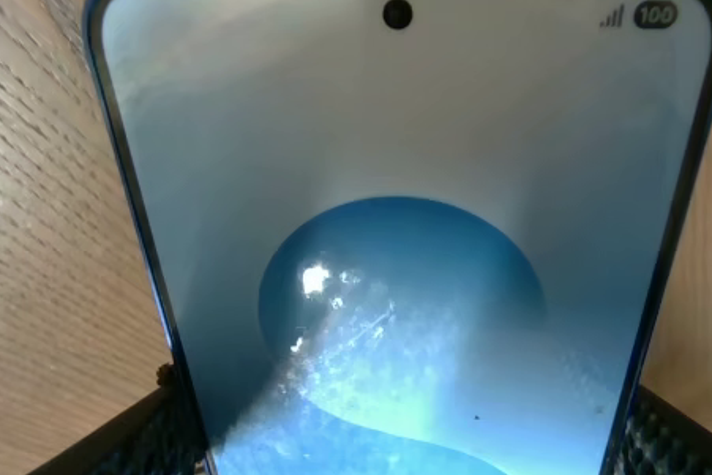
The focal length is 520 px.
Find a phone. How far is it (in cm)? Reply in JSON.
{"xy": [409, 131], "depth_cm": 6.5}
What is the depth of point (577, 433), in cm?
8.7
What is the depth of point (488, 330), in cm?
7.9
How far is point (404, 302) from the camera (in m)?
0.077
